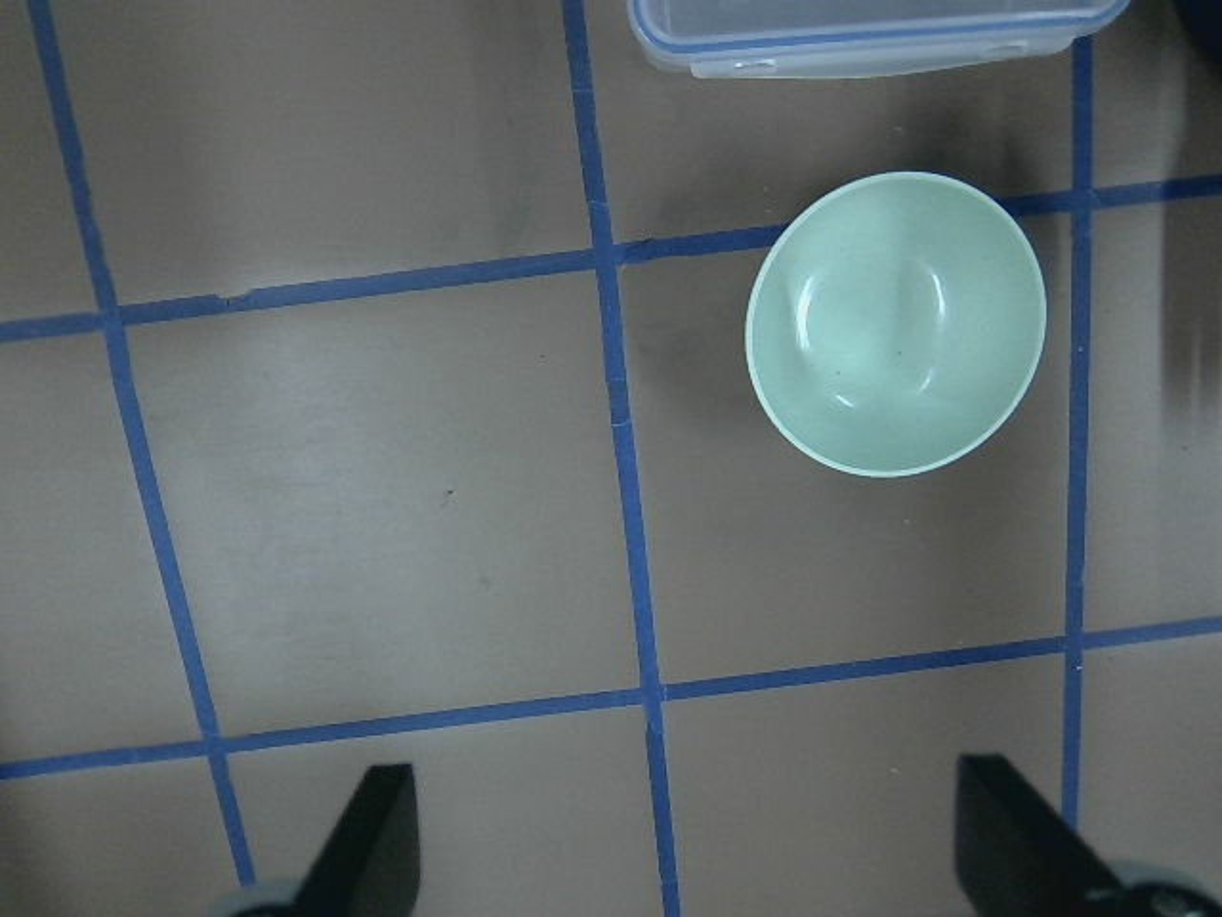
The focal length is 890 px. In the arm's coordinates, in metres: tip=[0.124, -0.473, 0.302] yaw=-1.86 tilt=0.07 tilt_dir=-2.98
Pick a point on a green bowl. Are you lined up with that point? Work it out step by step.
Green bowl: at (896, 321)
Going straight down, the gripper lands at: (620, 466)
Error right in the image ≈ 0.140 m
Error up in the image ≈ 0.071 m
Image right, in the arm's axes = (cos(yaw), sin(yaw)) = (cos(-1.86), sin(-1.86)) = (-0.285, -0.958)
Image up, in the arm's axes = (-sin(yaw), cos(yaw)) = (0.958, -0.285)
Move = error right × image right + error up × image up = 0.140 × (-0.285, -0.958) + 0.071 × (0.958, -0.285) = (0.028, -0.154) m
Goal = tip + move = (0.124, -0.473) + (0.028, -0.154) = (0.152, -0.627) m
Length of the move = √(0.028² + (-0.154)²) = 0.157 m
Lined up (within 0.02 m)? 0.157 ≥ 0.02, so no
